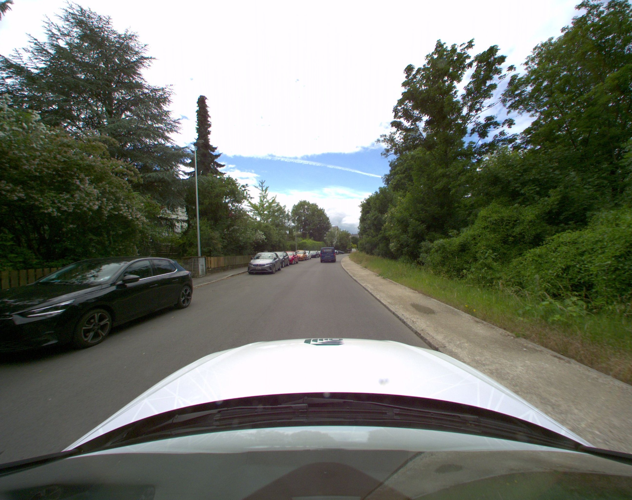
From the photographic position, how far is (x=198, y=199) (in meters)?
18.0

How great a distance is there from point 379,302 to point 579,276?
4293 mm

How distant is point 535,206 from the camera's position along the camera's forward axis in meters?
9.78

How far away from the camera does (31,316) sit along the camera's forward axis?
3.31 metres

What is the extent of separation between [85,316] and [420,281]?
27.9ft

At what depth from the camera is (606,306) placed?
4.20m

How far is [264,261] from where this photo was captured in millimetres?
15447

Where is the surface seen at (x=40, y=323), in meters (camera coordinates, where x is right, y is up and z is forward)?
(-4.01, -1.05, 3.39)

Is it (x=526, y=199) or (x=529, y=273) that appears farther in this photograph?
(x=526, y=199)

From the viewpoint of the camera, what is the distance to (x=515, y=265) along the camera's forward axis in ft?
26.3

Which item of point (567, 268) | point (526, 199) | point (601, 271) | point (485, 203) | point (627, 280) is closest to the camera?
point (627, 280)

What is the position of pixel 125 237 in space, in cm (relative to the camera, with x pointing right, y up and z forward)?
(-711, 41, 864)

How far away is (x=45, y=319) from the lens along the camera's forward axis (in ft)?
11.2

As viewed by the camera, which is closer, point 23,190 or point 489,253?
point 23,190

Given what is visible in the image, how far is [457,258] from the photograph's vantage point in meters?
10.9

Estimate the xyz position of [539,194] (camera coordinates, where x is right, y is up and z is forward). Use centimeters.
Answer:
(985, 240, 1063)

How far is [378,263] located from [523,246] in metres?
8.92

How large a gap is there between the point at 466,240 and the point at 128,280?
1193 centimetres

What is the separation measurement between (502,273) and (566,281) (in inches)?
116

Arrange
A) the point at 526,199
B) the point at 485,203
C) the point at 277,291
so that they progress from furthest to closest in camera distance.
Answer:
1. the point at 485,203
2. the point at 526,199
3. the point at 277,291

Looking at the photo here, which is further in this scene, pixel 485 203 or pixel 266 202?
pixel 266 202

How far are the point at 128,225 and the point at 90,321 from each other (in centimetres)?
611

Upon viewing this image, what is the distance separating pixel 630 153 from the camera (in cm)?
530
